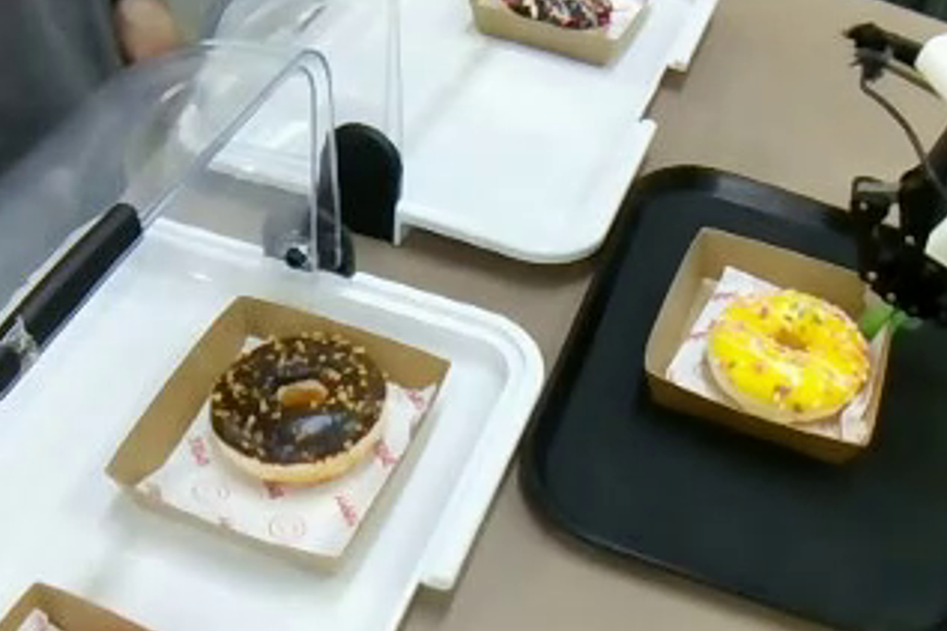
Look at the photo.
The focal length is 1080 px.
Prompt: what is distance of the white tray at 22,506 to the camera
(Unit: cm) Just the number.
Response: 54

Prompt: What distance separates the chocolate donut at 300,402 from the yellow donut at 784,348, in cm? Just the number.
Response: 27

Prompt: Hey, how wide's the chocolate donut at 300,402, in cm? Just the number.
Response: 9

